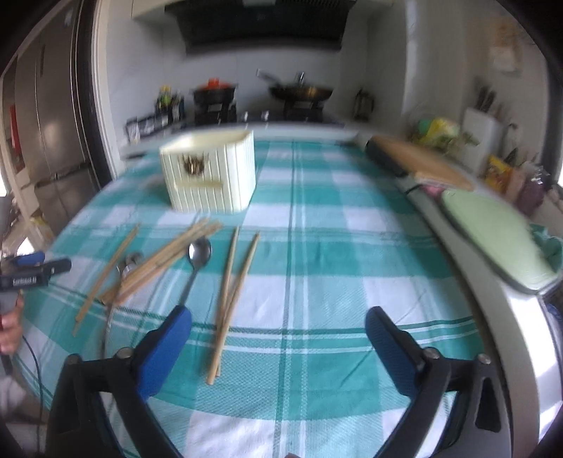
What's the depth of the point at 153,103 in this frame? 903 mm.
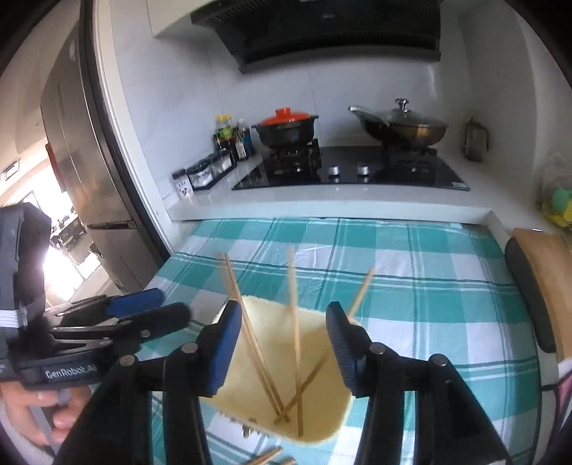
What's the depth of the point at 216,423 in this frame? 225 mm.
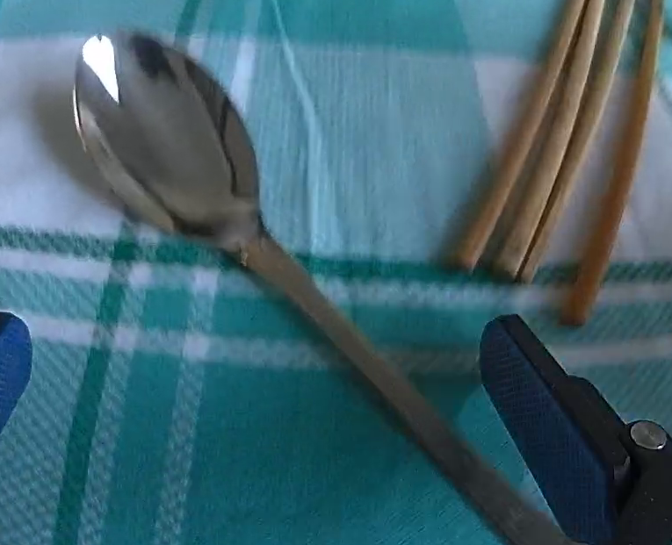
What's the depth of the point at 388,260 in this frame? 133 mm.
